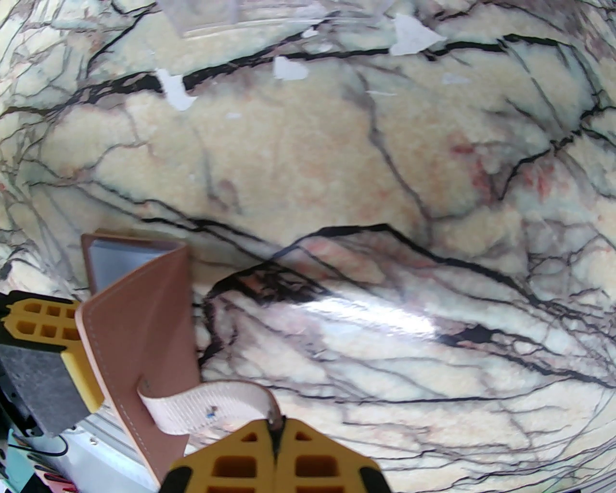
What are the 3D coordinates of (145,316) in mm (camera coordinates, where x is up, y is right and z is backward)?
(-26, -52, -117)

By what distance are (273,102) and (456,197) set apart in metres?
0.086

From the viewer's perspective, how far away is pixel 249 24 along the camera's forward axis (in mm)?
119

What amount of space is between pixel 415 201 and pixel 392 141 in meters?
0.026

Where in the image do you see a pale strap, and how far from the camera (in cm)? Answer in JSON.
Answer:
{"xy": [206, 402], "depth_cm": 9.8}

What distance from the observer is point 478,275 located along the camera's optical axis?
121 millimetres

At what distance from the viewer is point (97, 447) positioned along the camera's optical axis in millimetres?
279

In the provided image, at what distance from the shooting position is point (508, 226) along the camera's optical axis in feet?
0.365

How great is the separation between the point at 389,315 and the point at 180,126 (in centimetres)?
13.1

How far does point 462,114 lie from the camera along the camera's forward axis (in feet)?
0.347

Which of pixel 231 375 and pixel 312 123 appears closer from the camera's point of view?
pixel 312 123

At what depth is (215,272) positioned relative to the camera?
0.158 metres

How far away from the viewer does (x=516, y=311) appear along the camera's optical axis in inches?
4.66

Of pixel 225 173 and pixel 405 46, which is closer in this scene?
pixel 405 46

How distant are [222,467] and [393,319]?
0.100 meters

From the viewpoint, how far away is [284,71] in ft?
0.399

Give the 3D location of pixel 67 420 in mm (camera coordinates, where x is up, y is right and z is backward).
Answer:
(-78, -96, -105)

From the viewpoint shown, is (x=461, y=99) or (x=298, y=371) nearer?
(x=461, y=99)
